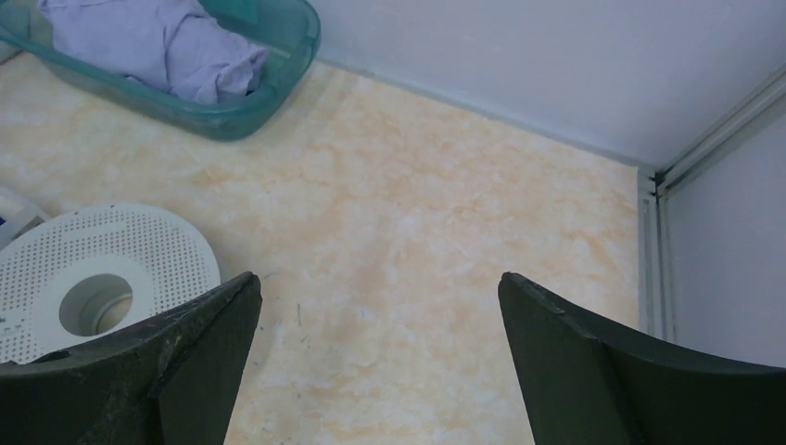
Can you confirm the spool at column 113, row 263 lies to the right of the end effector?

Nope.

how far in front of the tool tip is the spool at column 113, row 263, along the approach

Approximately 12.2 centimeters.

